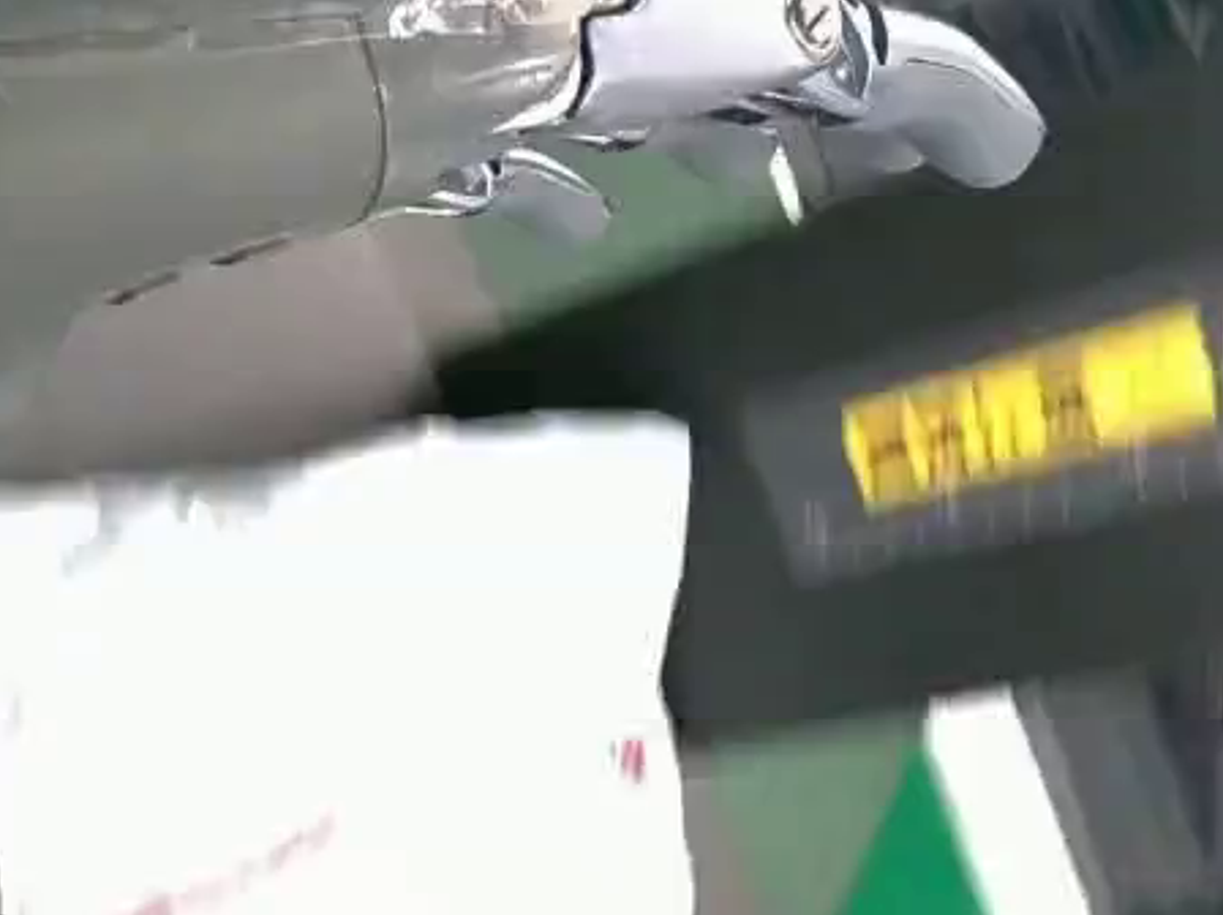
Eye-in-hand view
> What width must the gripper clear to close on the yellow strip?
28mm
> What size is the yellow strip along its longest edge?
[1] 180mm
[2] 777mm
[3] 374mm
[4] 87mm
4
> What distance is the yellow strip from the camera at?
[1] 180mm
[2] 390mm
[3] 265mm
3
